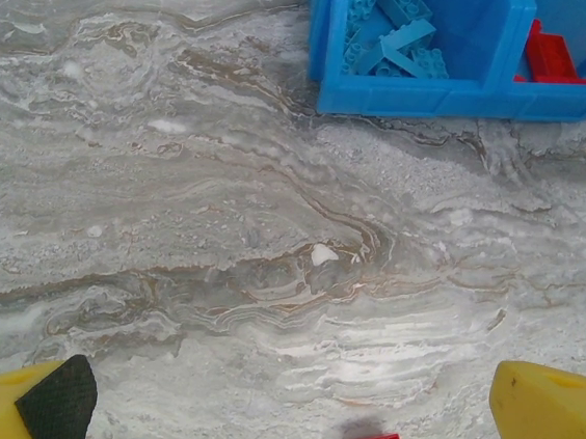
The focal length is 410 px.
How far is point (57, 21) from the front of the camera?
40.3 centimetres

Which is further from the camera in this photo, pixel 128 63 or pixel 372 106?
pixel 128 63

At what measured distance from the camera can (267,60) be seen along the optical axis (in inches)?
16.42

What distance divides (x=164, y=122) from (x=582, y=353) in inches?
15.69

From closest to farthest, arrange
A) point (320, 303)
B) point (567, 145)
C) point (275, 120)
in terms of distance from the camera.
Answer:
point (320, 303), point (275, 120), point (567, 145)

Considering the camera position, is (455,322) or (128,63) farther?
(128,63)

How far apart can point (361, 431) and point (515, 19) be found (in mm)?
335

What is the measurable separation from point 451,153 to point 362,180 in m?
0.10

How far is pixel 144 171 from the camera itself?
341mm

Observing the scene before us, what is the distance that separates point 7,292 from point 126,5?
312 millimetres

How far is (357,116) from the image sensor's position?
40.0 cm

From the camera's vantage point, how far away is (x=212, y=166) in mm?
353

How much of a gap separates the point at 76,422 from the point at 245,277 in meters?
0.23

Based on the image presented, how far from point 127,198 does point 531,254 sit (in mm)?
348

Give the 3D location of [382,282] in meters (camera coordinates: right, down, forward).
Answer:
(0.072, 0.051, 0.327)

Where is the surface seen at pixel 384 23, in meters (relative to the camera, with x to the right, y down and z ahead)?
(0.102, -0.218, 0.458)

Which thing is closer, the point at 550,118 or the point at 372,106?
the point at 372,106

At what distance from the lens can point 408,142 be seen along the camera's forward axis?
394mm

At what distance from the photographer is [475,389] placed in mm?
299

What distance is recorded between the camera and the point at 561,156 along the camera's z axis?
0.41 metres

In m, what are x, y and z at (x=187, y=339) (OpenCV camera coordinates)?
(-0.075, 0.086, 0.286)

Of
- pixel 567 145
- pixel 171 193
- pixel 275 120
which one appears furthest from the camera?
pixel 567 145

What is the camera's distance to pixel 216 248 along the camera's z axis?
12.60 inches
